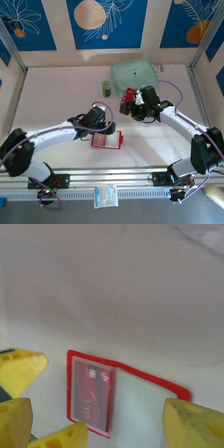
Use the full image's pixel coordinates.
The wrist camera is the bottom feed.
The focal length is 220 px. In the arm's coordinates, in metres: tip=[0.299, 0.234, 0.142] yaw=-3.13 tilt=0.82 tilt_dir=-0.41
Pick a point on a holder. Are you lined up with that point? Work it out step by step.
Holder: at (140, 377)
Going straight down, the gripper lands at: (204, 352)
Gap right in the picture ≈ -0.062 m
Gap up in the picture ≈ -0.039 m
Picture right, in the arm's axes = (cos(yaw), sin(yaw)) = (cos(-3.13), sin(-3.13)) = (-1.000, -0.012)
Picture up, in the arm's axes = (-sin(yaw), cos(yaw)) = (0.012, -1.000)
Move = gap right · picture right + gap up · picture up = -0.062 · (-1.000, -0.012) + (-0.039) · (0.012, -1.000) = (0.062, 0.040) m
New position = tip + move = (0.299, 0.234) + (0.062, 0.040) = (0.361, 0.274) m
Distance to move = √(0.062² + 0.040²) = 0.074 m
Lined up (within 0.02 m)? 0.074 ≥ 0.02, so no
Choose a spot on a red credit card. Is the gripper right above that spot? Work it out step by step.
Red credit card: at (91, 392)
Going straight down, the gripper lands at: (204, 352)
Gap right in the picture ≈ -0.125 m
Gap up in the picture ≈ -0.074 m
Picture right, in the arm's axes = (cos(yaw), sin(yaw)) = (cos(-3.13), sin(-3.13)) = (-1.000, -0.012)
Picture up, in the arm's axes = (-sin(yaw), cos(yaw)) = (0.012, -1.000)
Move = gap right · picture right + gap up · picture up = -0.125 · (-1.000, -0.012) + (-0.074) · (0.012, -1.000) = (0.124, 0.075) m
New position = tip + move = (0.299, 0.234) + (0.124, 0.075) = (0.423, 0.309) m
Distance to move = √(0.124² + 0.075²) = 0.145 m
Lined up (within 0.02 m)? 0.145 ≥ 0.02, so no
